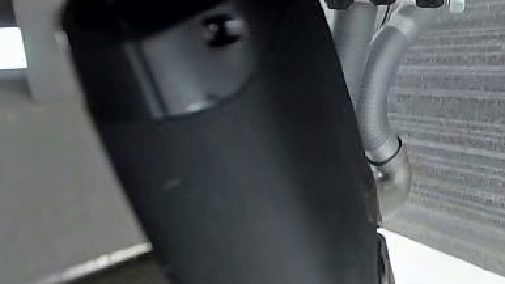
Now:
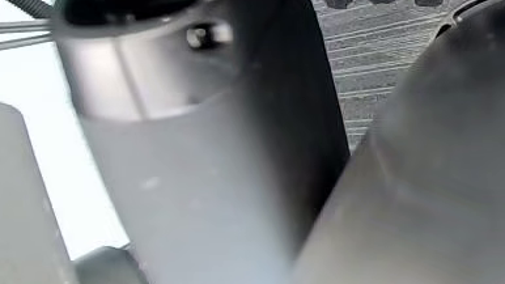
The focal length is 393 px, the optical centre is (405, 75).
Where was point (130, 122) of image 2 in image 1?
moved
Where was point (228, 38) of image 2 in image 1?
moved
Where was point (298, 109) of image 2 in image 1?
on the gripper
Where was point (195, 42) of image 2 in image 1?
moved
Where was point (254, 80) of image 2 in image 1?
on the gripper
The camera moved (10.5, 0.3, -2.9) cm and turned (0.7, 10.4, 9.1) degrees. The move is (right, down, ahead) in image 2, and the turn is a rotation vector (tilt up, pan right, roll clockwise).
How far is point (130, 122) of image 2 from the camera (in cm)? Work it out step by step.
Same point in image 1: it moved, so can't triangulate
Depth by eye ≈ 4.9 cm
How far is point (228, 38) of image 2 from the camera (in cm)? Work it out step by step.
Same point in image 1: it moved, so can't triangulate
Depth by eye ≈ 5.0 cm
